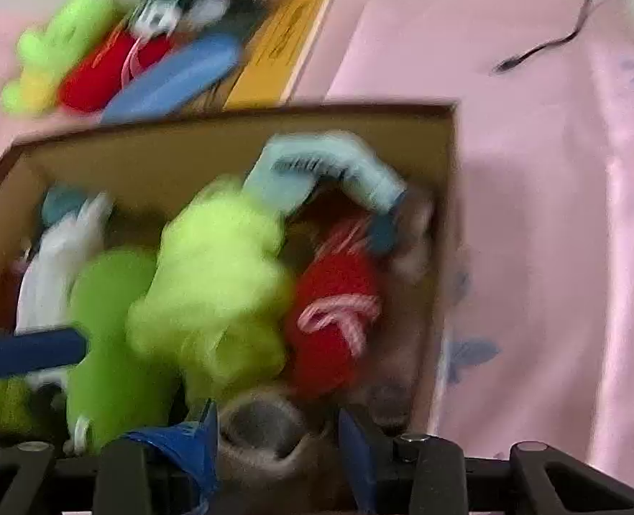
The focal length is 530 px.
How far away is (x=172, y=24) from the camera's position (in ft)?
1.792

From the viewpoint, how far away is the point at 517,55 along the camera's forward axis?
0.444m

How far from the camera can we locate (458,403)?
279 mm

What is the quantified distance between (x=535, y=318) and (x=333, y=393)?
158mm

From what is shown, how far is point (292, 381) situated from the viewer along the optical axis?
0.669 feet

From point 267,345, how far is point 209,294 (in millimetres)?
32

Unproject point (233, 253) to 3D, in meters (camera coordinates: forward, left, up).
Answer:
(0.224, 0.035, 0.002)

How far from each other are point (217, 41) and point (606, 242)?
413mm

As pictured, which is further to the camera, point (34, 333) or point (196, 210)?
point (196, 210)

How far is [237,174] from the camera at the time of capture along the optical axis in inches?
13.67

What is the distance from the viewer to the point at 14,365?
18.4cm

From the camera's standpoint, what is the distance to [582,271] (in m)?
0.302

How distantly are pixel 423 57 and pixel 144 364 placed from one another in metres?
0.367

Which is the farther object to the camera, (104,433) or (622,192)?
(622,192)

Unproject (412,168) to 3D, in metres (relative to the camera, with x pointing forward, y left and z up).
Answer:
(0.302, -0.055, 0.051)

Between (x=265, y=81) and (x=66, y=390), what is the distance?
0.339m

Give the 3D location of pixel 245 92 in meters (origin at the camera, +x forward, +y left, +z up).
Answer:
(0.492, 0.066, 0.158)

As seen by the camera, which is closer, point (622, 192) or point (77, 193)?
point (622, 192)

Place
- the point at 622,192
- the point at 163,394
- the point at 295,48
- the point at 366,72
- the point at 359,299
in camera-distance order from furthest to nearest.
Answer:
1. the point at 295,48
2. the point at 366,72
3. the point at 622,192
4. the point at 163,394
5. the point at 359,299

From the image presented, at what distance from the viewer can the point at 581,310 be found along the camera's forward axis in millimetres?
287

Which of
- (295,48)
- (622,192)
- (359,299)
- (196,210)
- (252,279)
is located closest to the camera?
(359,299)

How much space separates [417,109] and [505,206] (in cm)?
11.8

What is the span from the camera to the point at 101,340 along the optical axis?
0.910 ft
